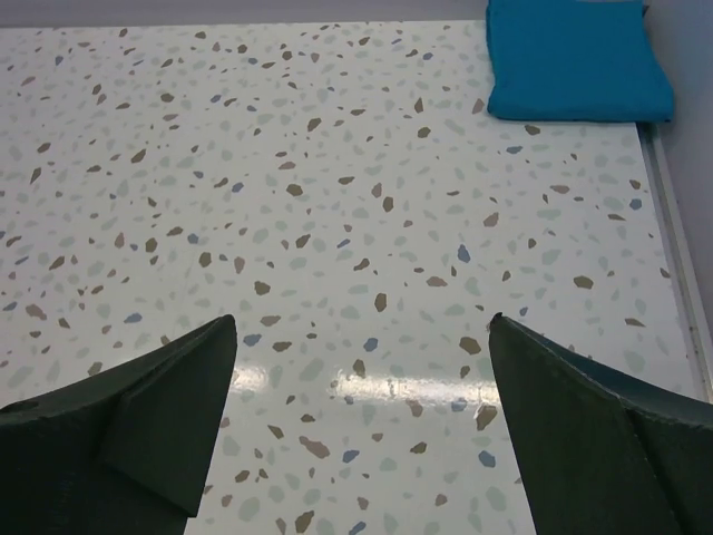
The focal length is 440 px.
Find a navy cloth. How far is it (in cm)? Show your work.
Location: (573, 60)
Opposite edges: (491, 61), (655, 61)
Apparent size = 655 - 491 = 164 px
Actual size: about 20.2 cm
Distance from the camera = focal length * actual size / apparent size = 440 * 20.2 / 164 = 54.2 cm
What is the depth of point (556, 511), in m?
0.10
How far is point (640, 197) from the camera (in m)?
0.48
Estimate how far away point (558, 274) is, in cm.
44.9
